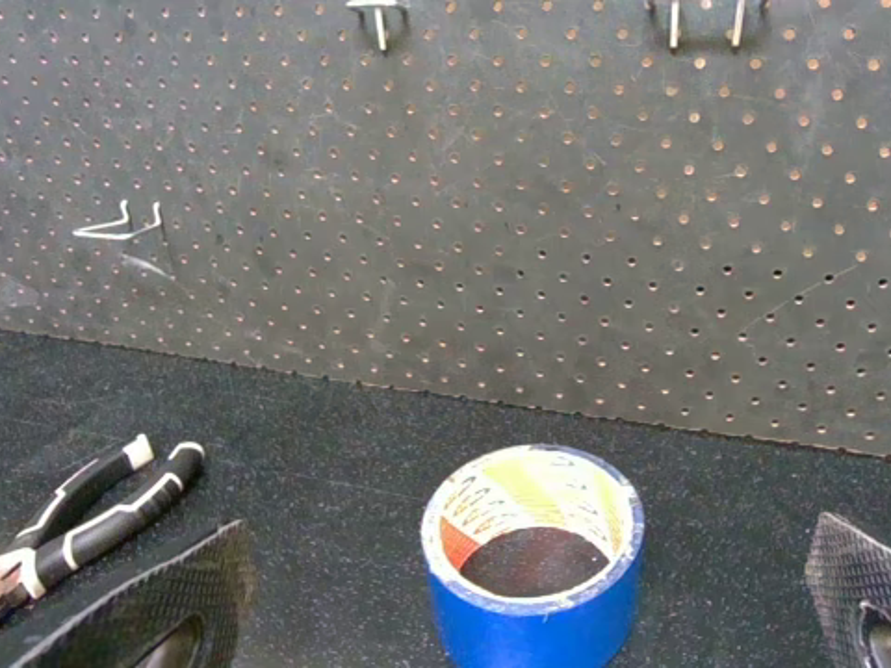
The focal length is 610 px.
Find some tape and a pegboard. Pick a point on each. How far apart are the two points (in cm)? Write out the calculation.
Tape: pixel (531, 485), depth ≈ 28.5 cm
Pegboard: pixel (771, 240), depth ≈ 31.1 cm
Difference in the image plane ≈ 17.1 cm
Depth difference = 31.1 - 28.5 = 2.6 cm
Total distance = √(difference in the image plane² + depth difference²) = √(17.1² + 2.6²) = 17.3 cm
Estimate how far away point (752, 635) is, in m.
0.253
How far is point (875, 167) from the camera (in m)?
0.283
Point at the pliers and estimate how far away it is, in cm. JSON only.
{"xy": [54, 546], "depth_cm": 28.7}
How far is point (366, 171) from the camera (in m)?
0.359
